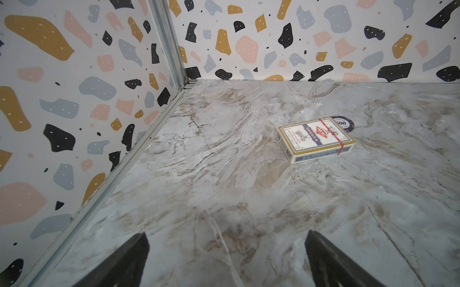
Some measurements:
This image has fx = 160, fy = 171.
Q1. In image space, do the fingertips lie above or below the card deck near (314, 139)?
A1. below

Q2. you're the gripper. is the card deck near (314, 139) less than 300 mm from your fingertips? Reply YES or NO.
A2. YES

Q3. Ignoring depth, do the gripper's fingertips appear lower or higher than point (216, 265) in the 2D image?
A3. higher

